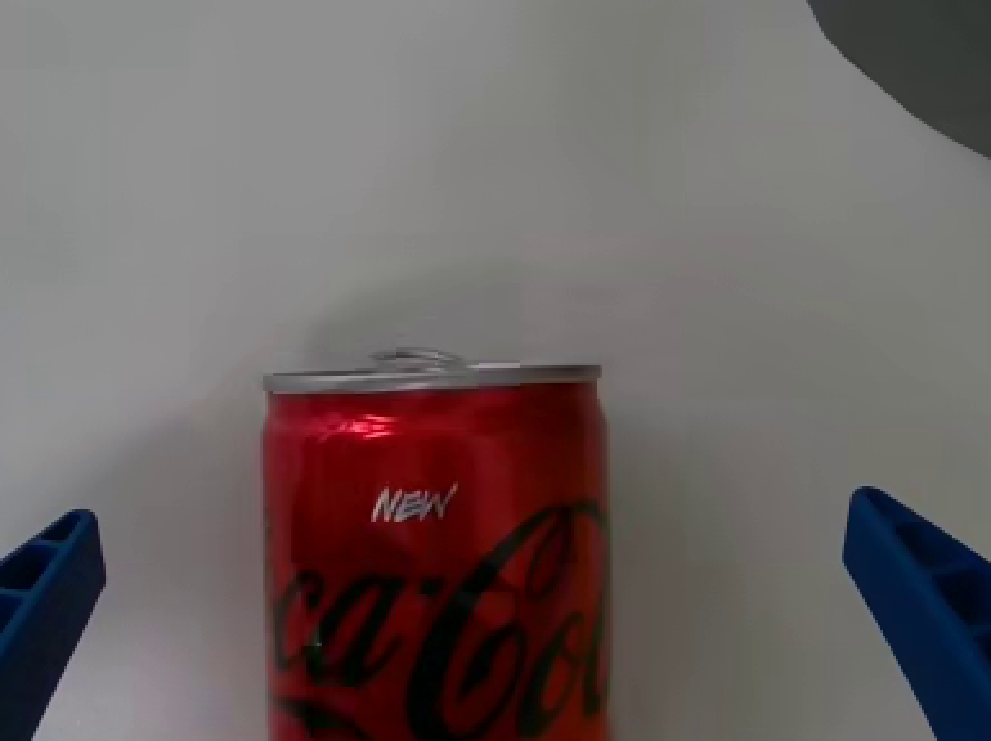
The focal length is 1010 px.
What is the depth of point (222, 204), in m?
0.182
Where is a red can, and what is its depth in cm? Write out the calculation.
Location: (441, 698)
Opposite edges: (272, 715), (607, 708)
Apparent size = sqrt((607 - 272)^2 + (715 - 708)^2) = 335 px
Real size: about 4.5 cm
Depth = focal length * real size / apparent size = 1010 * 4.5 / 335 = 13.6 cm
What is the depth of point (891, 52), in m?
0.191
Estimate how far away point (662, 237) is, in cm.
19.2
